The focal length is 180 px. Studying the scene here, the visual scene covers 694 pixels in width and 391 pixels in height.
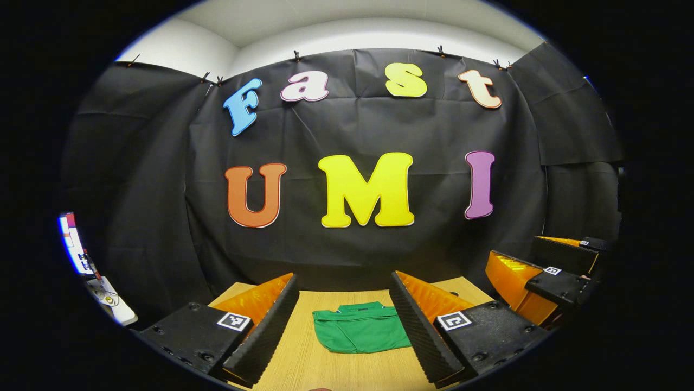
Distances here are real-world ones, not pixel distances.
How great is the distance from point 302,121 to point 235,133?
26.3 centimetres

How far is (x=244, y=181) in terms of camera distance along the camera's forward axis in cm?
51.0

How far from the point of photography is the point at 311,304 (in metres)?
0.420

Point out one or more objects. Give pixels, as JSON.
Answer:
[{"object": "table", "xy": [303, 364]}, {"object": "shirt", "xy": [359, 335]}]

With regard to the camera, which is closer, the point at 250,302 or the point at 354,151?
the point at 250,302

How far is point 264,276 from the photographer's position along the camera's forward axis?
52.7cm

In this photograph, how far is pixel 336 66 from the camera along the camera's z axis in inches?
17.39

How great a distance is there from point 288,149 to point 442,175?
19.16 inches

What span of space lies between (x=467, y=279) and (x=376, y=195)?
476mm

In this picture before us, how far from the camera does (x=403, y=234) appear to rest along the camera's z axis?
1.632 ft

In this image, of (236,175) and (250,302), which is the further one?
(236,175)

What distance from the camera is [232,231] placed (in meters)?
0.521

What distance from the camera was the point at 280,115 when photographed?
1.631 ft

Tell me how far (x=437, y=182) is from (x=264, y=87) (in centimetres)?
72.2

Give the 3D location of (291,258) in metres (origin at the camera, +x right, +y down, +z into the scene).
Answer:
(-0.176, 0.226, 0.524)

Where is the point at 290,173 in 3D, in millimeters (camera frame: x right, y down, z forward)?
(-169, -85, 511)

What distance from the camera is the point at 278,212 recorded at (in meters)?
0.515
